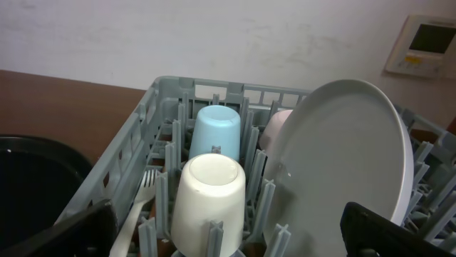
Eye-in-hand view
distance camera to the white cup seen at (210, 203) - 189 mm
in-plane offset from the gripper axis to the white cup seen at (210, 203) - Left by 13 mm, then down by 64 mm
